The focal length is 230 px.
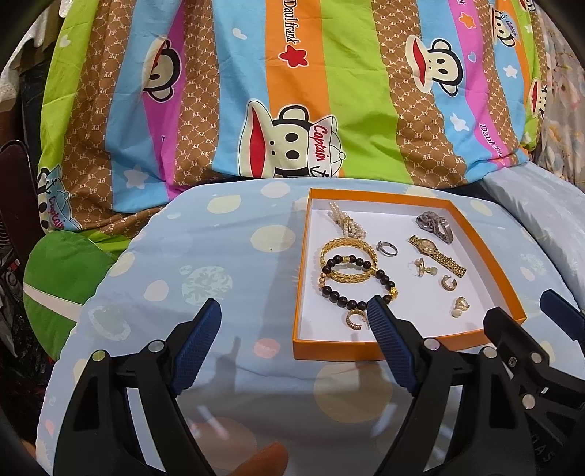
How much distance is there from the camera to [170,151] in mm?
447

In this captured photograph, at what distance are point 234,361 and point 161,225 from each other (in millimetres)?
231

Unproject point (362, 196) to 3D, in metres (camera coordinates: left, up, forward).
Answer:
(-0.093, 0.054, 0.286)

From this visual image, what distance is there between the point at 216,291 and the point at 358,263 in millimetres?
136

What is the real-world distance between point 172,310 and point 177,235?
0.117m

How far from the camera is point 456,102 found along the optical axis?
407 millimetres

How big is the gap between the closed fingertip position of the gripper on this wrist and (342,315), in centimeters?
6.4

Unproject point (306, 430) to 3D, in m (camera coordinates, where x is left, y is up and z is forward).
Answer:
(-0.009, -0.121, 0.103)

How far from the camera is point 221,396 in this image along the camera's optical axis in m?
0.121

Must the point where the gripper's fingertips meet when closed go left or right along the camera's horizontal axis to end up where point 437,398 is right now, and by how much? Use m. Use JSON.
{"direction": "right", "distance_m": 0.043}

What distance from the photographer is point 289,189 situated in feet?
1.142

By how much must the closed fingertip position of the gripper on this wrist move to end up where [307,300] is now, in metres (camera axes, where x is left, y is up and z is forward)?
(-0.013, -0.018, 0.056)

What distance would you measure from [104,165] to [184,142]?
20.2cm

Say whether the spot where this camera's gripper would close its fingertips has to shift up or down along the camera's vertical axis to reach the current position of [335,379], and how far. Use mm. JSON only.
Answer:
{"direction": "down", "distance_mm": 62}

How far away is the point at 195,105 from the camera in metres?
0.437

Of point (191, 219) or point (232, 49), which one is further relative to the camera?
point (232, 49)

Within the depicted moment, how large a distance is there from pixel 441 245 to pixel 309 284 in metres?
0.174

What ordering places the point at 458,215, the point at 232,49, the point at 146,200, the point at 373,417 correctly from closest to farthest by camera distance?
1. the point at 373,417
2. the point at 458,215
3. the point at 232,49
4. the point at 146,200

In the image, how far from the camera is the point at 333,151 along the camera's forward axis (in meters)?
0.436

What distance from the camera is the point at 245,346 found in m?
0.154

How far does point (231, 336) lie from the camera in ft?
0.525

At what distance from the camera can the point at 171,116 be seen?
437 mm

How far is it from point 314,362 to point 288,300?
6.1cm

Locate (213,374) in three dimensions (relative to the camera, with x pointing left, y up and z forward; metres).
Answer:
(0.057, -0.098, 0.134)

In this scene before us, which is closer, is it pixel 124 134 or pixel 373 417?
pixel 373 417

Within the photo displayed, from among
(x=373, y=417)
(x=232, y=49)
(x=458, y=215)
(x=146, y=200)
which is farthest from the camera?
(x=146, y=200)

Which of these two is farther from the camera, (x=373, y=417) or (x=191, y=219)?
(x=191, y=219)
